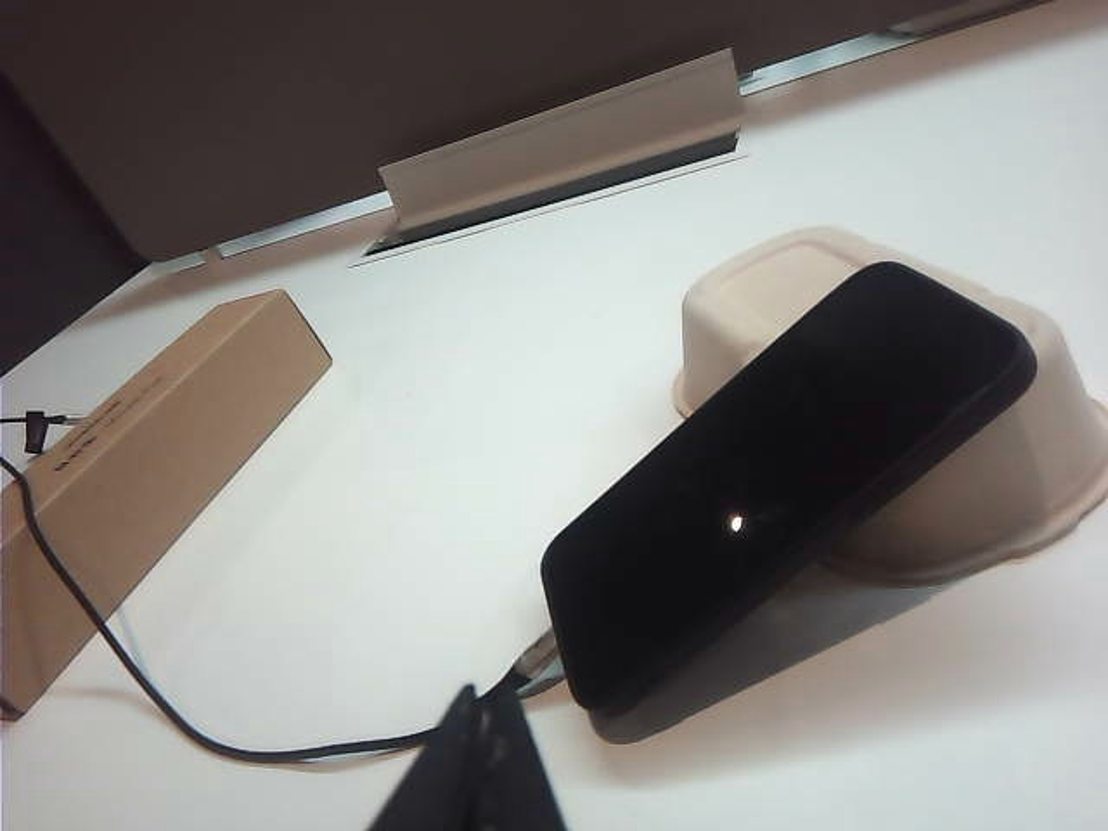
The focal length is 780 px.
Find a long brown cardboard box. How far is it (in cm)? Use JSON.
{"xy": [132, 475], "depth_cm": 43.8}
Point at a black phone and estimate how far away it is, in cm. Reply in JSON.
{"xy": [897, 367], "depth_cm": 22.9}
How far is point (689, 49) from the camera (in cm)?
70.3
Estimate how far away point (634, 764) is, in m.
0.237
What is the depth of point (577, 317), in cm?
49.5
